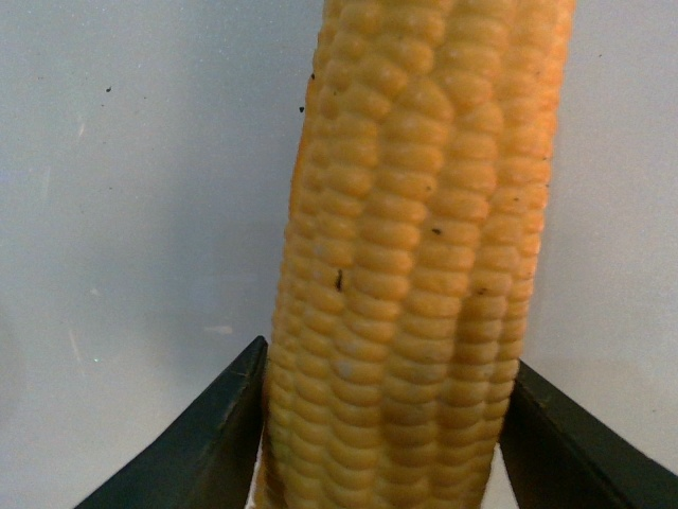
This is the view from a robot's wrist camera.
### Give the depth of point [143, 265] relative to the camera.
Depth: 12.0 centimeters.

